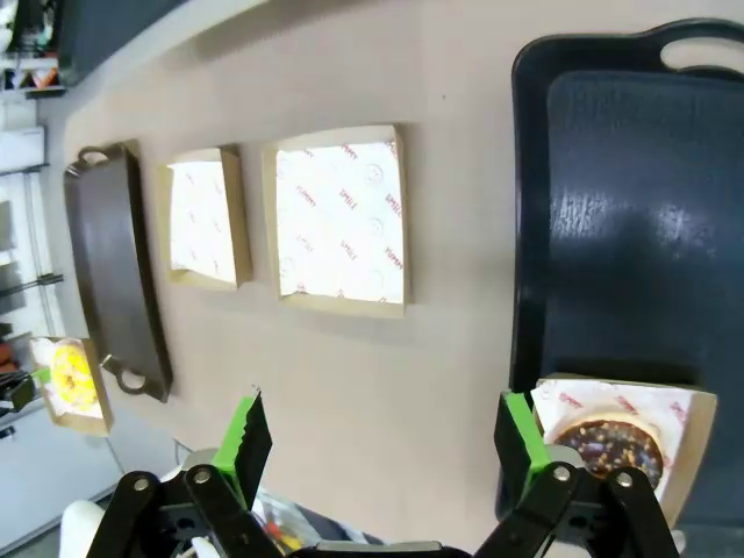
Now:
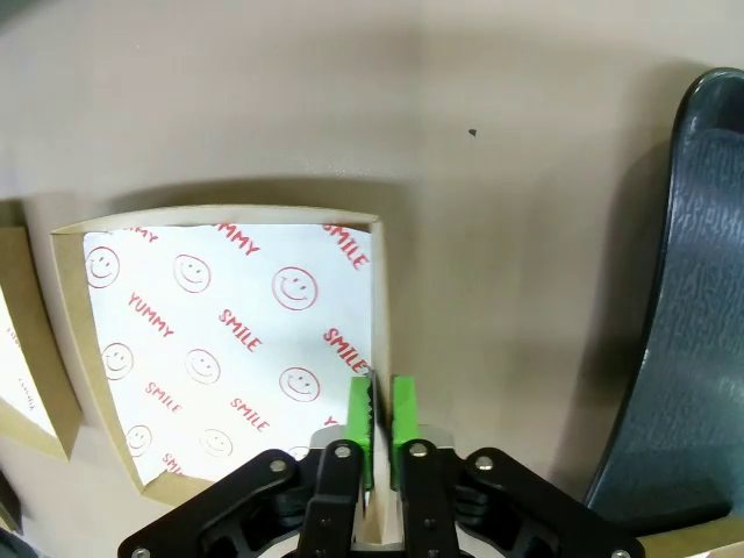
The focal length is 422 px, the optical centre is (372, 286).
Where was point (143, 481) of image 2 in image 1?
[282, 294]
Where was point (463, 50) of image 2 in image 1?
[438, 63]
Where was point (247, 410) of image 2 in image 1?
[348, 248]
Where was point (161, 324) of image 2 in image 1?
[311, 201]
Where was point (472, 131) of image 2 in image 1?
[443, 96]
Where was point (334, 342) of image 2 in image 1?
[389, 201]
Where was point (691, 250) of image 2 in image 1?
[565, 140]
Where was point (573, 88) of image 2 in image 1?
[488, 71]
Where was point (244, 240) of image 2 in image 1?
[352, 152]
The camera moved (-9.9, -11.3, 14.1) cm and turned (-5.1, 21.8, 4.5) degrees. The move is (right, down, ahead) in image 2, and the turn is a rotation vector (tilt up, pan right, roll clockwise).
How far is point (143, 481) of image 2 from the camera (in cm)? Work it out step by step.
In image 1: (282, 294)
Lens distortion: too large to triangulate
Depth: about 18.0 cm
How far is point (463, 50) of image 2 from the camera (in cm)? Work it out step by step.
In image 1: (438, 63)
Lens distortion: too large to triangulate
Depth: about 12.0 cm
